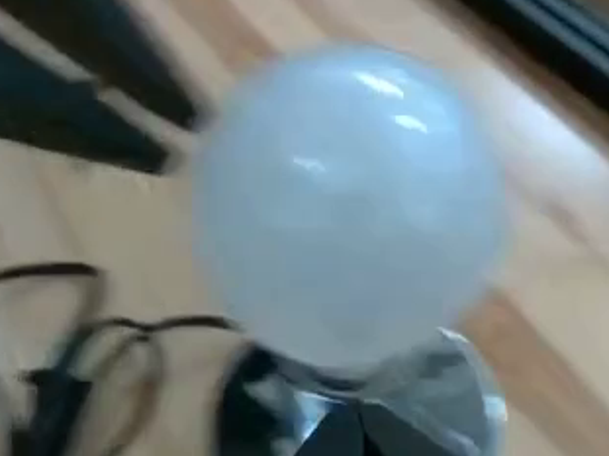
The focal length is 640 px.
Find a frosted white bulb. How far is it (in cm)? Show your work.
Position in the image: (349, 196)
Edge pixels: (276, 65), (416, 345)
Span in the image = sqrt((416 - 276)^2 + (345 - 65)^2) = 313 px
Physical span: about 5.7 cm
Depth = focal length * physical span / span in the image = 640 * 5.7 / 313 = 11.7 cm
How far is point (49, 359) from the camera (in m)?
0.257
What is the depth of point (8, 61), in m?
0.119
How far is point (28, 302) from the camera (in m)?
0.273
